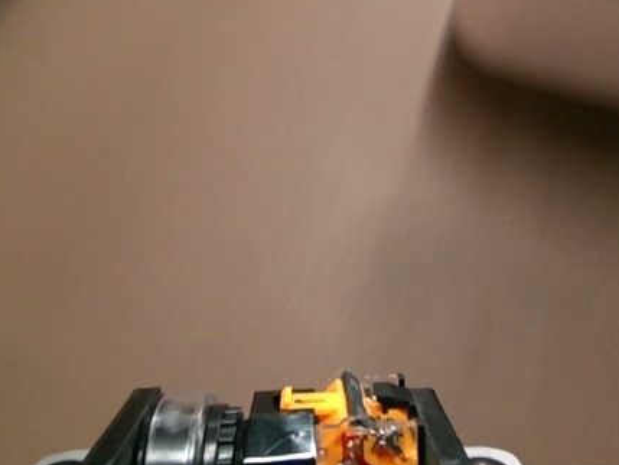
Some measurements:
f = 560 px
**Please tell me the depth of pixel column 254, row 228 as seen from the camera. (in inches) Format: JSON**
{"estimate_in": 14.1}

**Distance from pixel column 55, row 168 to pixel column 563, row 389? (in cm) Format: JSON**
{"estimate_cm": 34.8}

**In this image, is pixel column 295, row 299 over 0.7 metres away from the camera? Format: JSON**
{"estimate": false}

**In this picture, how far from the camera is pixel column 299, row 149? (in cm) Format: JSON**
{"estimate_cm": 37.5}

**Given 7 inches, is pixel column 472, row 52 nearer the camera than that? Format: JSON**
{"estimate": false}

